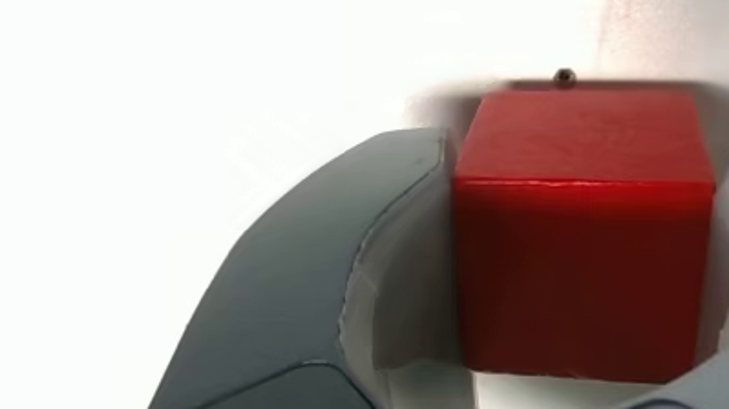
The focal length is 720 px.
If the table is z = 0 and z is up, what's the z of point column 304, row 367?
Its height is 9.2 cm.
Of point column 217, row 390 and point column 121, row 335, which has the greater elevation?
Point column 217, row 390 is higher.
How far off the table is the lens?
The camera is at 14.5 cm.
